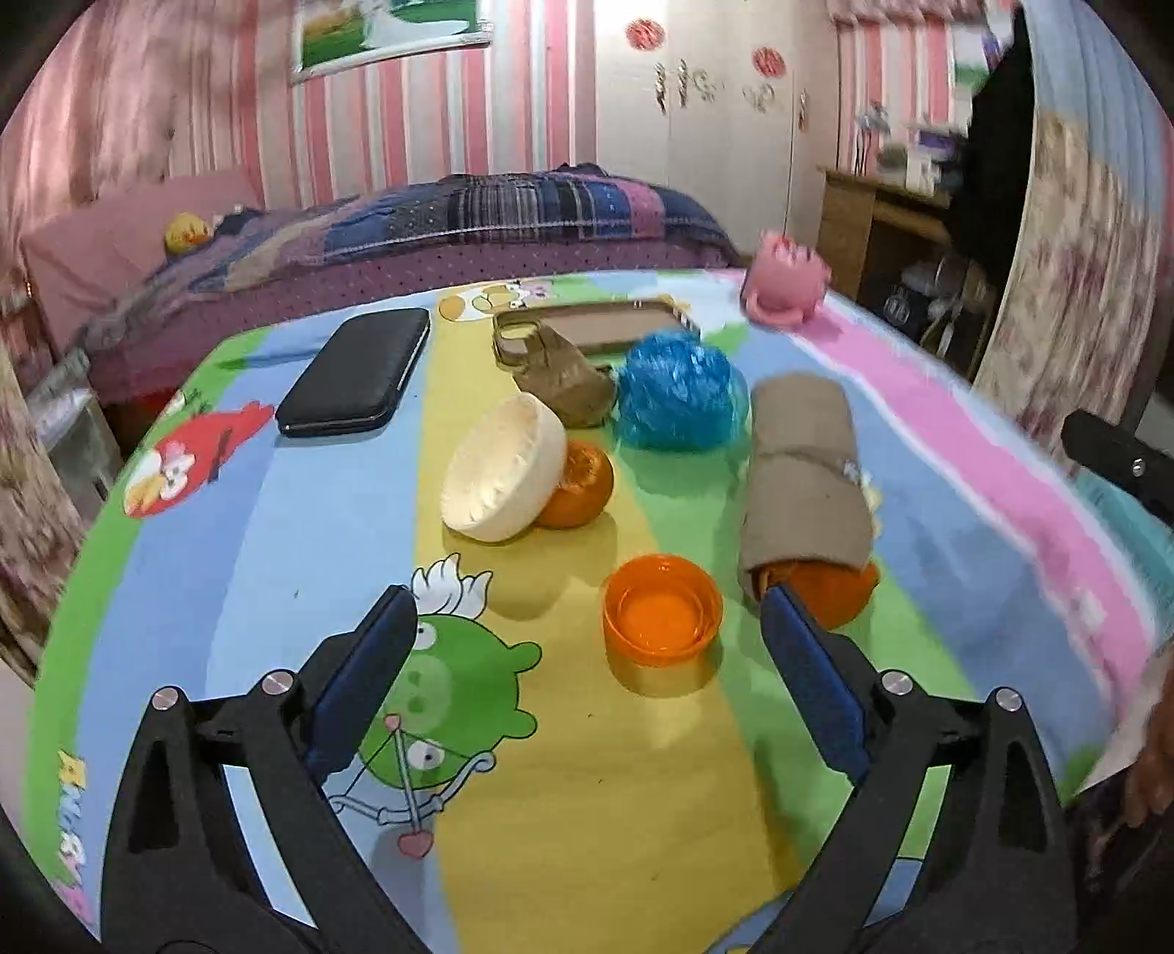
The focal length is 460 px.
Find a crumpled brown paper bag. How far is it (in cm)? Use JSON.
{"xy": [564, 375], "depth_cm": 22.4}
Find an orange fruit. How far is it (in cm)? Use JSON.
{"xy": [580, 486], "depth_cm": 16.6}
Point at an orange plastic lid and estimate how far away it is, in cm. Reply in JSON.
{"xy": [663, 621], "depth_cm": 15.1}
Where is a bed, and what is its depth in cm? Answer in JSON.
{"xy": [454, 228], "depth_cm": 92.3}
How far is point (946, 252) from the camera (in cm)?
129.1
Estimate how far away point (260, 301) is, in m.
0.88
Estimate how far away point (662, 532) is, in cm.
18.4
